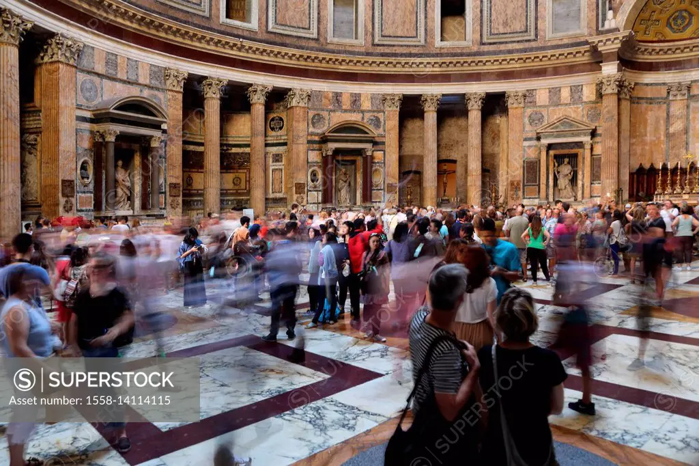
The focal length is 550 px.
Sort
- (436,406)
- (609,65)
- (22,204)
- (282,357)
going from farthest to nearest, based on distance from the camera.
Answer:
(609,65) → (22,204) → (282,357) → (436,406)

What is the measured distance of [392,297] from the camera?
11.6 metres

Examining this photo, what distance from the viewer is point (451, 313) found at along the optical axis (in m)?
3.13

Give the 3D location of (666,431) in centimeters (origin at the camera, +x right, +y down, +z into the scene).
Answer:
(287, 179, 497)

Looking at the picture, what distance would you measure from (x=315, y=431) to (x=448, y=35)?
26.4 meters

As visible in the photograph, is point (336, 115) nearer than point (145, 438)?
No

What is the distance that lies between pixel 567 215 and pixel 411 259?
8.73 feet

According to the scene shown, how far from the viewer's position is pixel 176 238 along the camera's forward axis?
10.6 metres

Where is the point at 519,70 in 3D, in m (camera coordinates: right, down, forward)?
(8.08, -7.76, 26.17)

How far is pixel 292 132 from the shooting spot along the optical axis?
25531mm

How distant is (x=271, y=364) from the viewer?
23.4 ft

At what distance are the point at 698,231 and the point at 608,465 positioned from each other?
46.9ft

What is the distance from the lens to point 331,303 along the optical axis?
9516 mm

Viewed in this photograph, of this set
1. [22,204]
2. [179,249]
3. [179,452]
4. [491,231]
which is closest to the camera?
[179,452]

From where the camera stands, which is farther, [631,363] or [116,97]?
[116,97]

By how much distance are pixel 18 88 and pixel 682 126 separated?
86.1 feet

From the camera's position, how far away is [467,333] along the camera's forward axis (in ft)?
15.7

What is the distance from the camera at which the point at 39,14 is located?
1656 centimetres

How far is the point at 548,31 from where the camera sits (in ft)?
84.3

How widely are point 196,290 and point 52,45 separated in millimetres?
11478

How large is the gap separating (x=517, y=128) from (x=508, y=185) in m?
2.75

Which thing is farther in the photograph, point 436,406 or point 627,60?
point 627,60

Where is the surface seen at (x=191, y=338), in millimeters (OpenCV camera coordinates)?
(-2452, 1636, 8523)
